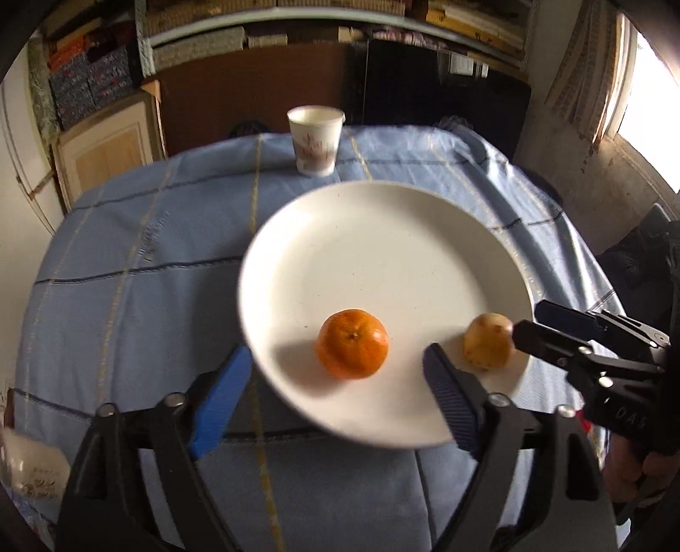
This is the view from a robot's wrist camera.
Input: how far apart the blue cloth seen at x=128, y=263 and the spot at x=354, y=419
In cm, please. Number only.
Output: 28.7
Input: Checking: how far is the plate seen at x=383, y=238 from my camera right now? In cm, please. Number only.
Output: 26.4
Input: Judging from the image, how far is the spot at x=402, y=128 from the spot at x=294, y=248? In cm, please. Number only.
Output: 38.9
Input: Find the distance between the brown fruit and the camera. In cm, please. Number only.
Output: 16.7
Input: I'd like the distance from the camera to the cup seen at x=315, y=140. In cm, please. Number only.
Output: 28.9
